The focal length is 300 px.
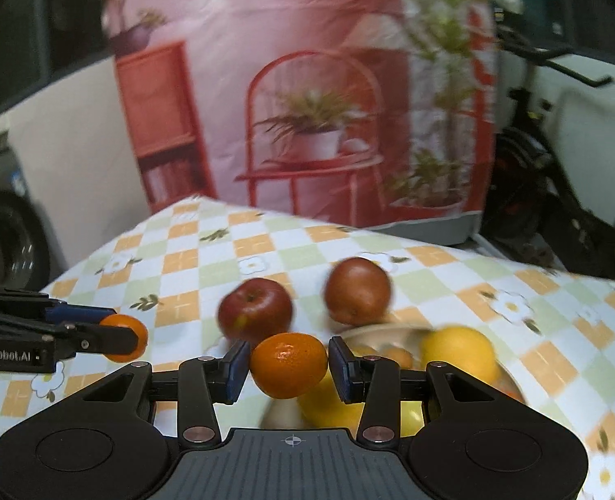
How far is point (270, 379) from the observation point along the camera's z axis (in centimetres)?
12.3

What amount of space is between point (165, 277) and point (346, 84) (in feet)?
2.38

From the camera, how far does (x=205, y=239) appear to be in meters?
0.47

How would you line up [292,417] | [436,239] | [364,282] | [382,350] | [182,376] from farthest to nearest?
[436,239]
[364,282]
[382,350]
[292,417]
[182,376]

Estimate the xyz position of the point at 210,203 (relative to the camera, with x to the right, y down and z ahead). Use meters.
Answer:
(-0.198, -0.097, 0.603)

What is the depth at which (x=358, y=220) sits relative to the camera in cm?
102.3

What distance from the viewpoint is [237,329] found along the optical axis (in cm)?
23.4

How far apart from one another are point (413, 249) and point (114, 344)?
0.36 metres

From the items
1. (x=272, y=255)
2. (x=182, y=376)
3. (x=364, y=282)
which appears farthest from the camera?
(x=272, y=255)

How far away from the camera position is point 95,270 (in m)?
0.41

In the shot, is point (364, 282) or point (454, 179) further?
point (454, 179)

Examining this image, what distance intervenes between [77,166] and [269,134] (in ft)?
2.62

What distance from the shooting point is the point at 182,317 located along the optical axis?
1.023 feet

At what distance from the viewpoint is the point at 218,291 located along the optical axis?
0.35 meters

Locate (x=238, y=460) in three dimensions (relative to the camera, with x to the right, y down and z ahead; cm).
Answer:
(-1.3, 4.0, 4.7)

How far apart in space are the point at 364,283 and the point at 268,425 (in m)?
0.14

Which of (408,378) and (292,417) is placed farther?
(292,417)

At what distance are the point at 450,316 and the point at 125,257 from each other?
478 mm

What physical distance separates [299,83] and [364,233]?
0.55 metres

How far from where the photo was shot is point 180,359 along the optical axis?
261mm

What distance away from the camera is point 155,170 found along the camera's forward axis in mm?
768

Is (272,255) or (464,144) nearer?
(272,255)

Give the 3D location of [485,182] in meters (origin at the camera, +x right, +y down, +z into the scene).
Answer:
(0.713, -0.280, 1.058)
